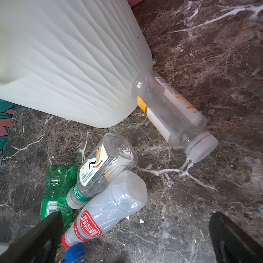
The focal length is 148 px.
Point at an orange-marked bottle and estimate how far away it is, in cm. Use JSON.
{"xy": [172, 113], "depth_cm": 19.4}
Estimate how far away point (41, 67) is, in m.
0.15
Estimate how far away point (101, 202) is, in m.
0.22
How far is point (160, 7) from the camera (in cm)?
32.2
